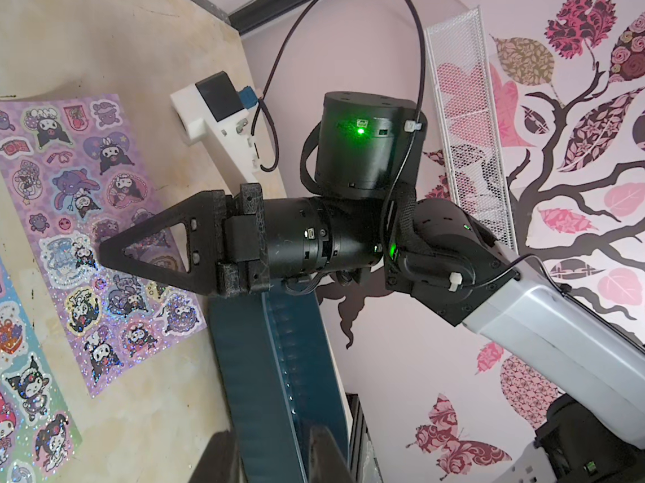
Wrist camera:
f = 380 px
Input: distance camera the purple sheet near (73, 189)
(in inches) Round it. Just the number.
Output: 9
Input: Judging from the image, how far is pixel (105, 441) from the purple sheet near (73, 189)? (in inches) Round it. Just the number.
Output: 6
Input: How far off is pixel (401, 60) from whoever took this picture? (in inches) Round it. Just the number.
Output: 27
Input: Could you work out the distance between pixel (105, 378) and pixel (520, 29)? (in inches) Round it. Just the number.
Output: 29
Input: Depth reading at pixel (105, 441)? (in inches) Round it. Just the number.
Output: 8
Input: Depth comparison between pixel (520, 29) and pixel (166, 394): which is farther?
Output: pixel (520, 29)
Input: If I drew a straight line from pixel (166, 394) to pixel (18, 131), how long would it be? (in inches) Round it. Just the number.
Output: 8
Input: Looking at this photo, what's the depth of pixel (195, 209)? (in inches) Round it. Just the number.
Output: 9
